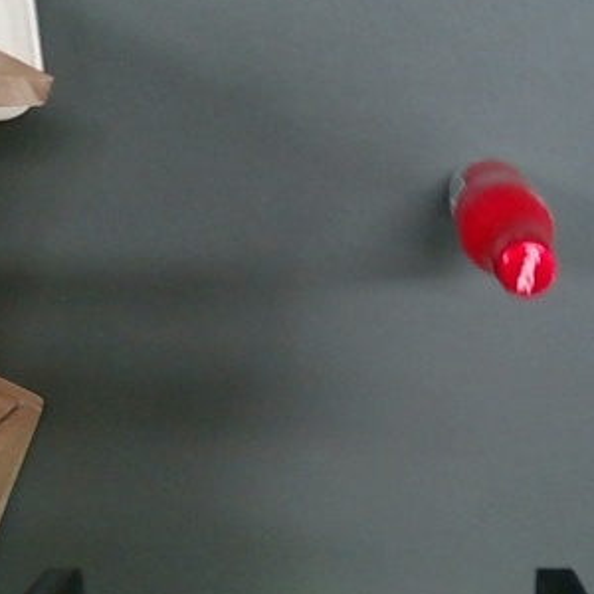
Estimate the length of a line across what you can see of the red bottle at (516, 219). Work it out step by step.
Actual size ≈ 5.2 cm
Opposite edges: (469, 257), (542, 199)
Apparent size = √((542 - 469)² + (257 - 199)²) = 93 px
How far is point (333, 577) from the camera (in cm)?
65.2
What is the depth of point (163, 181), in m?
0.543
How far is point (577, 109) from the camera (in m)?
0.514
